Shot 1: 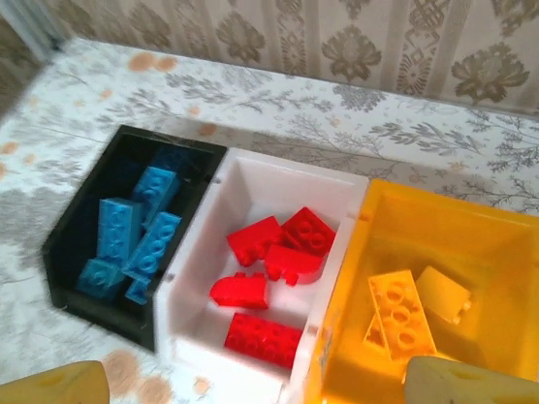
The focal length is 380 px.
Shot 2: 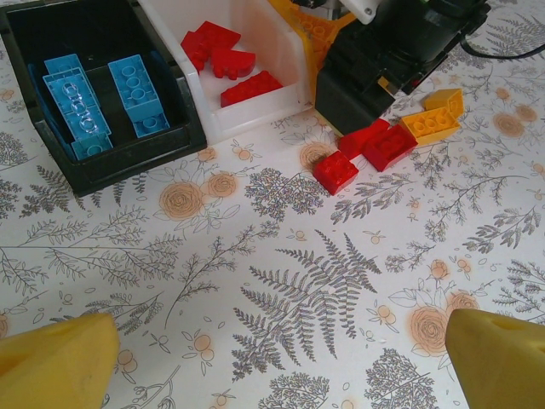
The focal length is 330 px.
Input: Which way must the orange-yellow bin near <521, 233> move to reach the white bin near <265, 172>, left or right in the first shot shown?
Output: left
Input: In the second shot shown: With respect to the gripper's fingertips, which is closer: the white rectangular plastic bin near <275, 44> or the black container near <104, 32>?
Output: the white rectangular plastic bin
